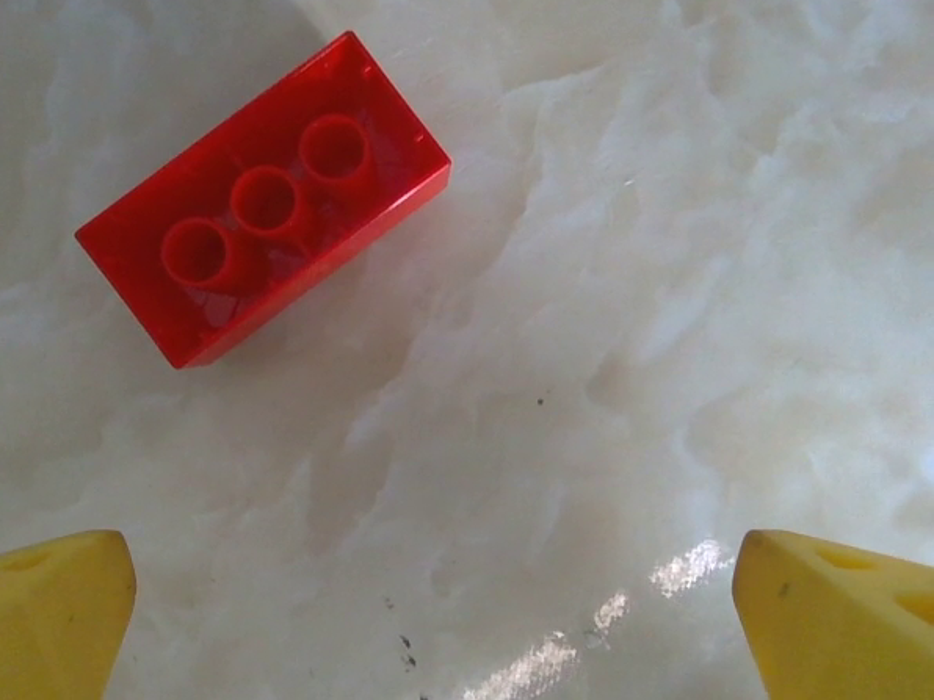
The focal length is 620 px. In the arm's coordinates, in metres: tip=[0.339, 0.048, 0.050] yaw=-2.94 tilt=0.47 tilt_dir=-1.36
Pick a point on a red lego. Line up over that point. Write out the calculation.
Red lego: pixel (264, 199)
Where the gripper would land: (436, 493)
Gap right in the picture ≈ -0.032 m
Gap up in the picture ≈ 0.062 m
Picture right, in the arm's axes = (cos(yaw), sin(yaw)) = (cos(-2.94), sin(-2.94)) = (-0.980, -0.200)
Picture up, in the arm's axes = (-sin(yaw), cos(yaw)) = (0.200, -0.980)
Move = gap right · picture right + gap up · picture up = -0.032 · (-0.980, -0.200) + 0.062 · (0.200, -0.980) = (0.044, -0.054) m
New position = tip + move = (0.339, 0.048) + (0.044, -0.054) = (0.383, -0.006) m
Distance to move = √(0.044² + (-0.054)²) = 0.070 m
Lined up to begin with (within 0.02 m)? 0.070 ≥ 0.02, so no
